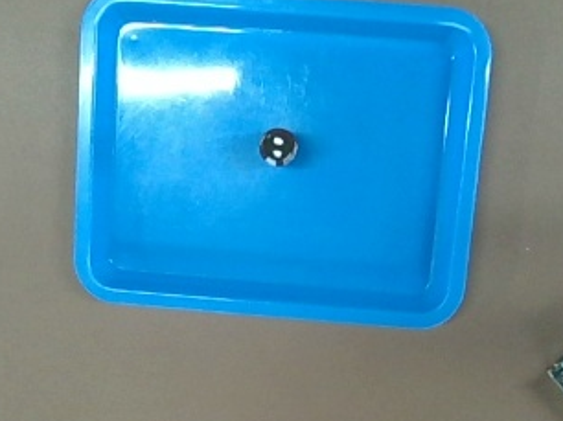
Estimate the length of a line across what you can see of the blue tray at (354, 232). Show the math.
True span ≈ 33.3 cm
Opposite edges: (79, 138), (477, 171)
Apparent span = √((477 - 79)² + (171 - 138)²) = 399 px
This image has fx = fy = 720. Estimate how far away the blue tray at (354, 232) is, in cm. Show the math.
Distance = focal length × true span / apparent span = 720 × 33.3 / 399 = 60.1 cm
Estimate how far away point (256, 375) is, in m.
0.652
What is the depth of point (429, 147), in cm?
61.3
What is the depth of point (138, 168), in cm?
62.5
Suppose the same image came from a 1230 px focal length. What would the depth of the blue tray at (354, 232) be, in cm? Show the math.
Distance = focal length × true span / apparent span = 1230 × 33.3 / 399 = 102.7 cm
